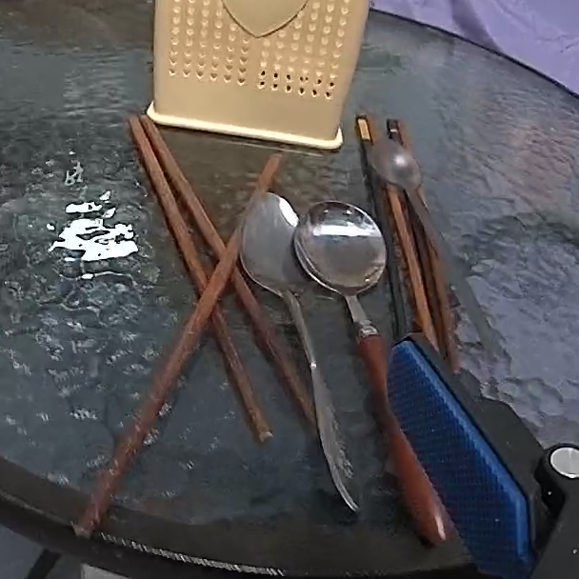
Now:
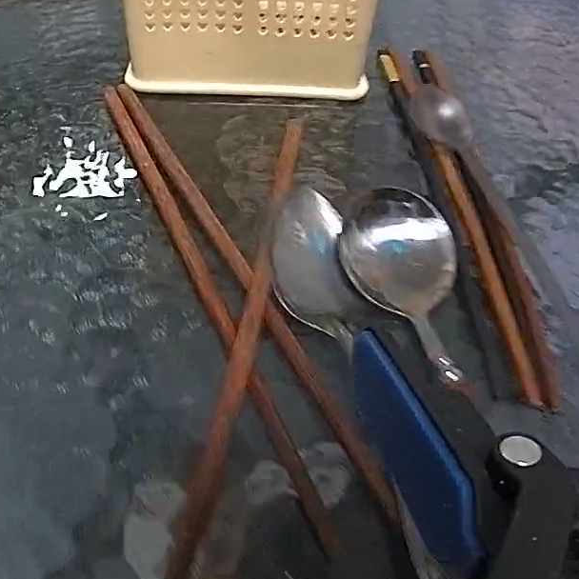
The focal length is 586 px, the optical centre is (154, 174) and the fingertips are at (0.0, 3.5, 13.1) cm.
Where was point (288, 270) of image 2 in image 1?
[253, 250]
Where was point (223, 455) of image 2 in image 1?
[183, 362]
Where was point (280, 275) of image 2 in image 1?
[246, 252]
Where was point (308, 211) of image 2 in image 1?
[273, 211]
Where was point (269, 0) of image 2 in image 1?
[268, 61]
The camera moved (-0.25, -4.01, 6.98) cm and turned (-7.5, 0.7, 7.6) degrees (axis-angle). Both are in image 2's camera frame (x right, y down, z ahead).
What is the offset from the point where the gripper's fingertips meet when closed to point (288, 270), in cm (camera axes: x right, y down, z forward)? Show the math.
In image 1: (253, 250)
Lens distortion: small
With the camera's turn undone = (253, 250) rotated by (7.5, -0.7, -7.6) degrees = (249, 160)
Parallax in y = 160 - 270 = -110 px
Pixels from centre = 160 - 174 = -14 px
Depth = (focal length * move down - pixels from centre * move ahead) / parallax = (586 * (-4.01) - (-14) * 6.98) / (-110) = (-2349.86 - (-97.72)) / (-110) = -2252.14 / (-110) = 20.5 cm
Right of the camera ~ 4.8 cm
Down from the camera ~ 3.5 cm
From the fingertips = (right, down, depth) - fingertips = (4.8, 3.5, 20.5) - (0.0, 3.5, 13.1) = (4.8, 0.0, 7.4) cm
Would the fingertips close on that exact spot? no
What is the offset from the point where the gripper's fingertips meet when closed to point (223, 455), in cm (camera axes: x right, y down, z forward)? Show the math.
In image 1: (183, 362)
Lens distortion: too large to triangulate
Depth by eye ~ 15.0 cm
Right of the camera ~ 1.9 cm
Down from the camera ~ 7.9 cm
From the fingertips = (right, down, depth) - fingertips = (1.9, 7.9, 15.0) - (0.0, 3.5, 13.1) = (1.9, 4.4, 1.9) cm
Would the fingertips close on that exact spot? no
